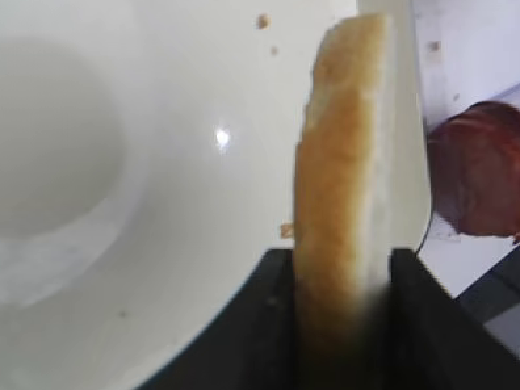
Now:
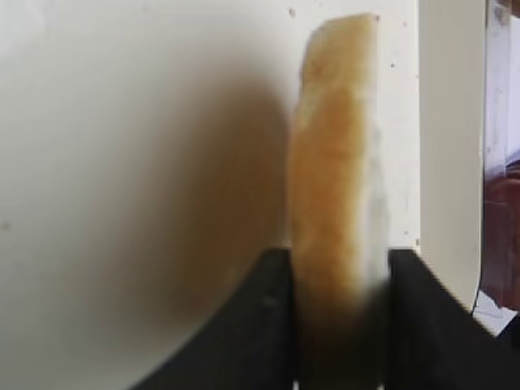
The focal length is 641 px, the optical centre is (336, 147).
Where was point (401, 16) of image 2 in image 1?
out of view
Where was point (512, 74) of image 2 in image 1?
[478, 25]
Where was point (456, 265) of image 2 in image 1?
[409, 196]
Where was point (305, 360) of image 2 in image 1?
on the gripper
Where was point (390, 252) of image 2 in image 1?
on the gripper
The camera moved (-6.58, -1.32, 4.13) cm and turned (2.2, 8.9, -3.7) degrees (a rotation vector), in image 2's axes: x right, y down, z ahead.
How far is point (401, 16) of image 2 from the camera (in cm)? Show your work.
In image 1: out of view, so can't triangulate
Depth: about 23.9 cm
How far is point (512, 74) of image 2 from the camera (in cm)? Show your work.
In image 1: (478, 25)
Lens distortion: small
Without the rotation = (478, 25) rotated by (-2.2, -8.9, 3.7) degrees = (382, 59)
Shift in x = 382 - 512 = -130 px
Pixels from centre = 382 - 336 = 46 px
Depth = (focal length * move right - pixels from centre * move ahead) / shift = (641 * (-6.58) - 46 * 4.13) / (-130) = (-4217.78 - 189.98) / (-130) = -4407.76 / (-130) = 33.9 cm
